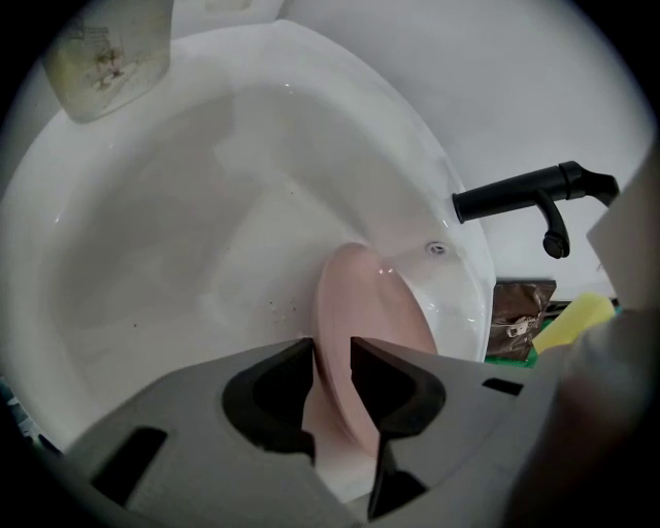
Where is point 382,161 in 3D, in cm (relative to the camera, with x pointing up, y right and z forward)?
(9.8, 5.0, 13.0)

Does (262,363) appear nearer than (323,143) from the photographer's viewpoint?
Yes

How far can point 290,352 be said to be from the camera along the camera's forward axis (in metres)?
0.076

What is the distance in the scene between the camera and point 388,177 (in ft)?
0.466

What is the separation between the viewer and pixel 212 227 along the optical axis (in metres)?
0.129

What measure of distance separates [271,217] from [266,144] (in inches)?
2.99

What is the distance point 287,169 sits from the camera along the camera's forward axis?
15.8cm

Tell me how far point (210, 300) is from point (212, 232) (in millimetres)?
67

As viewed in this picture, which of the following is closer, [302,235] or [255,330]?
[255,330]

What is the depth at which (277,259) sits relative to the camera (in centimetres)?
16.8

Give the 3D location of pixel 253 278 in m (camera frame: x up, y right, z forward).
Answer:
(-0.017, -0.081, 0.152)

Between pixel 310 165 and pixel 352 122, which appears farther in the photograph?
pixel 310 165

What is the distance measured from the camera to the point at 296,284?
0.178 metres

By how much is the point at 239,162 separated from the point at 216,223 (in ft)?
0.214

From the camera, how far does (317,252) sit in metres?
0.194

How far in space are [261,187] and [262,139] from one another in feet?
0.165

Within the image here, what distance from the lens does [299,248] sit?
0.182 metres
